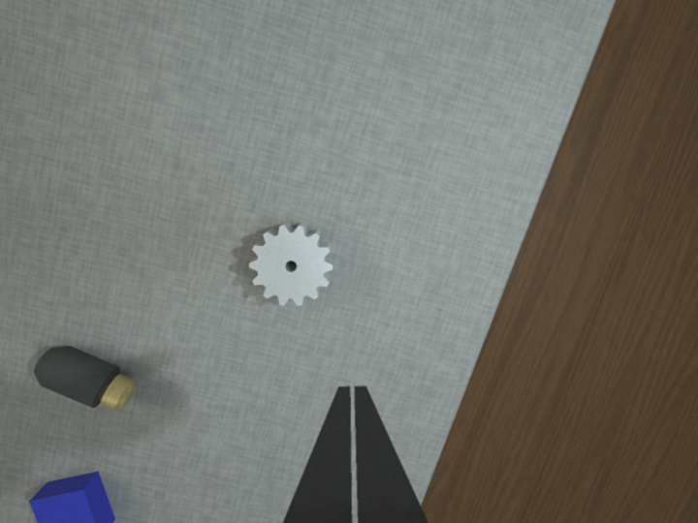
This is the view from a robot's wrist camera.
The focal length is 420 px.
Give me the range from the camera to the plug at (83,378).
23.0 centimeters
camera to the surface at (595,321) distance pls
113.1 centimeters
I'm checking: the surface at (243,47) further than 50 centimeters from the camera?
nope
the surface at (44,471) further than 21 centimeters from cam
yep
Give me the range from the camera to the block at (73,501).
25.0 centimeters
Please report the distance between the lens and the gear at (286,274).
22.6 centimeters
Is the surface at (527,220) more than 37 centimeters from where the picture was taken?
nope
